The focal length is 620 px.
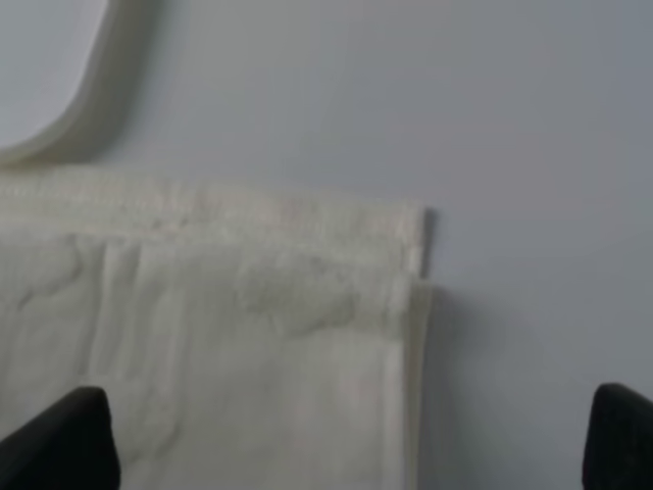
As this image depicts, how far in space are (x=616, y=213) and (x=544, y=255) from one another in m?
0.03

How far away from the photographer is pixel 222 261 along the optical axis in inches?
8.58

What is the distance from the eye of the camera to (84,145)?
0.24m

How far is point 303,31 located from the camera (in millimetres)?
261

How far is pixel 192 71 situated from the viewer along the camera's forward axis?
25.2cm

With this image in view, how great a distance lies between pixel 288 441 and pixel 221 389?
0.090ft

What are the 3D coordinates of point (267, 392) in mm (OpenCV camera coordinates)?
(-20, 48, 207)

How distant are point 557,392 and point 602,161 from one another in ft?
0.31

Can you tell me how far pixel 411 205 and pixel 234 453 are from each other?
0.11m

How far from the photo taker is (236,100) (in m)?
0.25

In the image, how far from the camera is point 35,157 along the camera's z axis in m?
0.24

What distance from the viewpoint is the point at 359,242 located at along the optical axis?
0.749 ft

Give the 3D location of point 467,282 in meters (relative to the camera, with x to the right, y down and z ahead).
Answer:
(0.050, 0.013, 0.225)

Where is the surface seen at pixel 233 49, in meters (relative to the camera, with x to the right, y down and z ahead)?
(-0.039, -0.081, 0.256)

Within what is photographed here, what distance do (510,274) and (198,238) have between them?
0.374ft

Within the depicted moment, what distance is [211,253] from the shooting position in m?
0.22

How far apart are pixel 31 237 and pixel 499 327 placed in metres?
0.17

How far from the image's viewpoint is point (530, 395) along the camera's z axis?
8.33 inches
